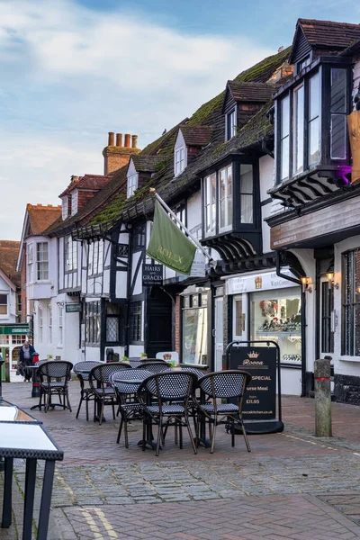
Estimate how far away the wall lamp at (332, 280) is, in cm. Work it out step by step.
Opposite edges: (330, 272), (335, 288)
Actual size ≈ 35.9 cm
Size in pixels = √((335 - 330)² + (288 - 272)²) = 17 px
Focal length ≈ 820 px
Depth = focal length · actual size / size in pixels = 820 · 35.9 / 17 = 1731.6 cm
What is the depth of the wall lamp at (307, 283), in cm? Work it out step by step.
Opposite edges: (305, 276), (309, 292)
Actual size ≈ 36.9 cm
Size in pixels = √((309 - 305)² + (292 - 276)²) = 16 px
Depth = focal length · actual size / size in pixels = 820 · 36.9 / 16 = 1891.1 cm
